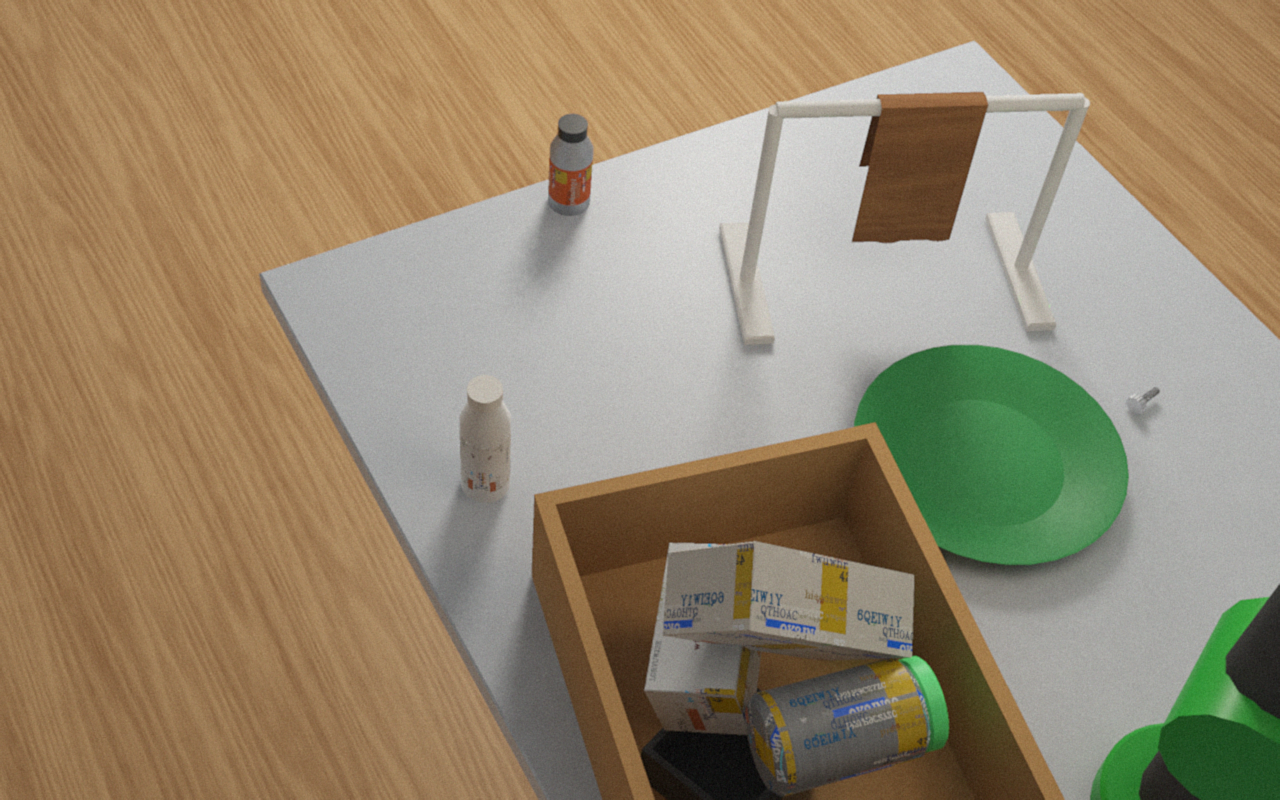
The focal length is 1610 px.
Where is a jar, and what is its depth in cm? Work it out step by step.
Location: (845, 724)
Endpoints: (751, 749), (943, 697)
Span in pixels = sqrt((943 - 751)**2 + (749 - 697)**2) = 199 px
Actual span ~ 14.6 cm
Distance = focal length * actual span / span in pixels = 1610 * 14.6 / 199 = 118.1 cm
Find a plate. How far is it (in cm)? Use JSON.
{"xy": [999, 452], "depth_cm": 150.4}
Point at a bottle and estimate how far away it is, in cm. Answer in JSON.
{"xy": [570, 167], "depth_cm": 161.4}
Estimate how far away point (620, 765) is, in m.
1.159
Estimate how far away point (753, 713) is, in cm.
118.4
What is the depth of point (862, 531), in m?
1.405
